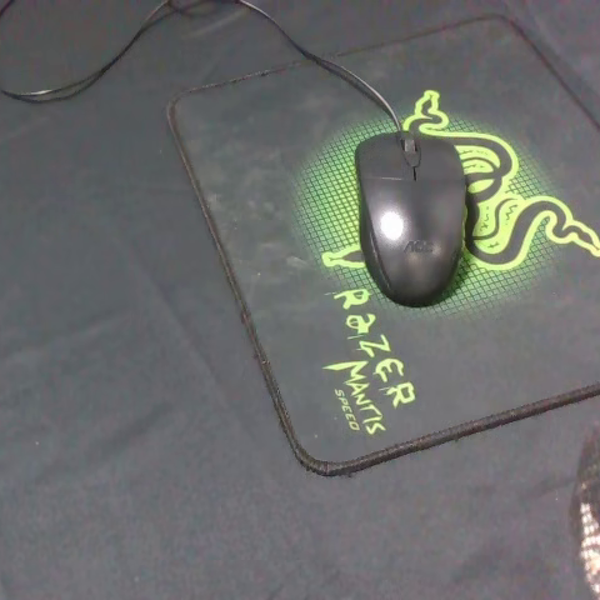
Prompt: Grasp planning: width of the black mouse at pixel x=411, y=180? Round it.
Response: Around 5 cm.

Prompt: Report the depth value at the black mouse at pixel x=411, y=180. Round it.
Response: Around 40 cm.

